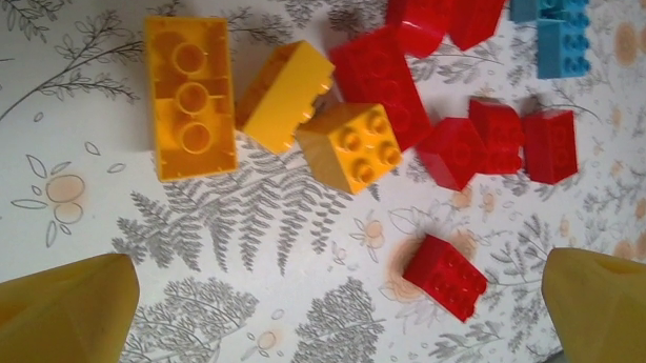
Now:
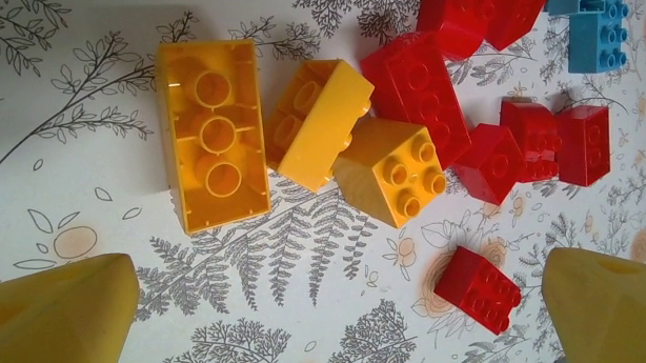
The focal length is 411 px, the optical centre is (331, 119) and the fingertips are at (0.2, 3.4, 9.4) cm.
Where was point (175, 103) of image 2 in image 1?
[157, 68]
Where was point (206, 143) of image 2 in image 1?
[182, 105]
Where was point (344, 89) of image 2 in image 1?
[305, 66]
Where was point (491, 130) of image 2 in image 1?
[453, 121]
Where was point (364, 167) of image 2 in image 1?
[322, 136]
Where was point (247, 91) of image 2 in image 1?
[220, 62]
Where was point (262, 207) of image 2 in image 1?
[230, 166]
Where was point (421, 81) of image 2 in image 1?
[382, 69]
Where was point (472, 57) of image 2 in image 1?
[438, 56]
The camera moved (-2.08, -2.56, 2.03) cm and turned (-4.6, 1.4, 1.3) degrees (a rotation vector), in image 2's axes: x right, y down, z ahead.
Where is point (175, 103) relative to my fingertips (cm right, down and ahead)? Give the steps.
In image 1: (157, 68)
Lens distortion: small
With the camera's turn undone = (157, 68) rotated by (4.6, -1.4, -1.3) degrees = (141, 38)
Disparity in y = 38 - 103 = -65 px
Pixels from centre = 38 - 119 = -81 px
Depth = (focal length * move down - pixels from centre * move ahead) / disparity = (411 * (-2.56) - (-81) * 2.03) / (-65) = (-1052.16 - (-164.43)) / (-65) = -887.73 / (-65) = 13.7 cm
Right of the camera = (x - centre x) * depth / focal length = (175 - 331) * 13.7 / 411 = -5.2 cm
Down from the camera = (y - centre y) * depth / focal length = (103 - 119) * 13.7 / 411 = -0.5 cm
From the fingertips = (right, down, depth) - fingertips = (-5.2, -0.5, 13.7) - (0.2, 3.4, 9.4) = (-5.4, -3.9, 4.3) cm
Is that point where the fingertips would close? no
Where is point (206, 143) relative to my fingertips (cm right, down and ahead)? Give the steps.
In image 1: (182, 105)
Lens distortion: small
With the camera's turn undone = (182, 105) rotated by (4.6, -1.4, -1.3) degrees = (169, 75)
Disparity in y = 75 - 143 = -68 px
Pixels from centre = 75 - 119 = -44 px
Depth = (focal length * move down - pixels from centre * move ahead) / disparity = (411 * (-2.56) - (-44) * 2.03) / (-68) = (-1052.16 - (-89.32)) / (-68) = -962.84 / (-68) = 14.2 cm
Right of the camera = (x - centre x) * depth / focal length = (206 - 331) * 14.2 / 411 = -4.3 cm
Down from the camera = (y - centre y) * depth / focal length = (143 - 119) * 14.2 / 411 = 0.8 cm
From the fingertips = (right, down, depth) - fingertips = (-4.3, 0.8, 14.2) - (0.2, 3.4, 9.4) = (-4.5, -2.6, 4.8) cm
Is that point where the fingertips would close? no
